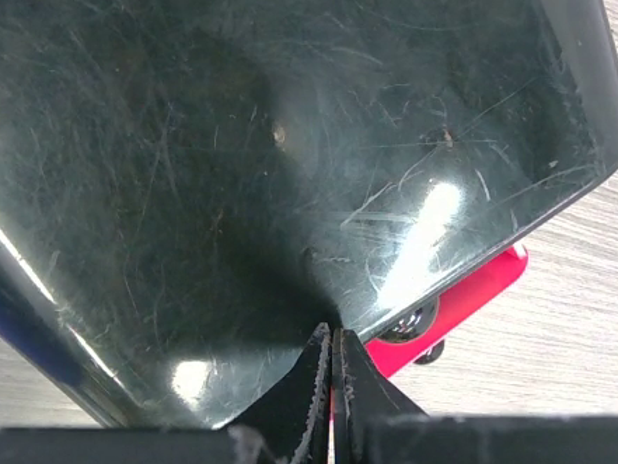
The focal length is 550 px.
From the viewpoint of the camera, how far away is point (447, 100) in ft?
0.45

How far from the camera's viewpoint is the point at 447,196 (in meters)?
0.14

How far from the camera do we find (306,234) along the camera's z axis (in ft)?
0.46

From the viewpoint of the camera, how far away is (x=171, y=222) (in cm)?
13.4

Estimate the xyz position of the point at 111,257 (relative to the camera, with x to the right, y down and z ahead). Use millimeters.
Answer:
(-47, 6, 133)

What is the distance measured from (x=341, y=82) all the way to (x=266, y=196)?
0.03 meters

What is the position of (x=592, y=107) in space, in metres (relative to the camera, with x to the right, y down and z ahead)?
(0.078, -0.035, 0.149)

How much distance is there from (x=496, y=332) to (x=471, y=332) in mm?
21

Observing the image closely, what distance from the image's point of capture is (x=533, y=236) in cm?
38.1

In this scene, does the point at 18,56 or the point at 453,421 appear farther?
the point at 18,56

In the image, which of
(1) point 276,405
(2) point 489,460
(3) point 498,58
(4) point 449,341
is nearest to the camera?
(2) point 489,460

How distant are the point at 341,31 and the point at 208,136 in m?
0.04

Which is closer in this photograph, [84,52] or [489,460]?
[489,460]

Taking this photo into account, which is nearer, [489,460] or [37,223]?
[489,460]

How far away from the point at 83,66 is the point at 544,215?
123mm

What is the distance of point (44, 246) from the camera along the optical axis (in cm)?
12.9

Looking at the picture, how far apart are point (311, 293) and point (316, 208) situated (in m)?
0.02

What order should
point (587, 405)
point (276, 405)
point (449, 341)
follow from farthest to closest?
point (587, 405) → point (449, 341) → point (276, 405)

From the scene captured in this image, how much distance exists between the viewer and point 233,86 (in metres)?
0.13

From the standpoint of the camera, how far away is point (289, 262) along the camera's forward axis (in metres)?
0.14

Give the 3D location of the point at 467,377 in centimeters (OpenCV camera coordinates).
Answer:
(12.1, 11.1, 40.7)

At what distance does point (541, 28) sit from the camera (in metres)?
0.14
